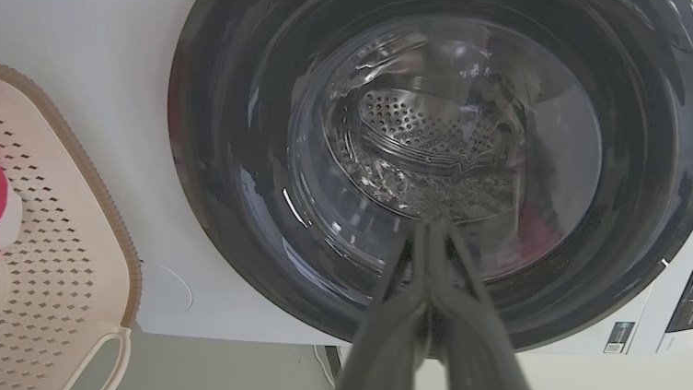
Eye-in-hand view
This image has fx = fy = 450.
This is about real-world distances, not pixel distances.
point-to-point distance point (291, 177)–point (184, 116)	4.2 inches.
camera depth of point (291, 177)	17.6 inches.
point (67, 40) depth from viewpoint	16.4 inches.
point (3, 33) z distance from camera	16.8 inches.
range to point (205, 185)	17.2 inches.
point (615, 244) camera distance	15.5 inches.
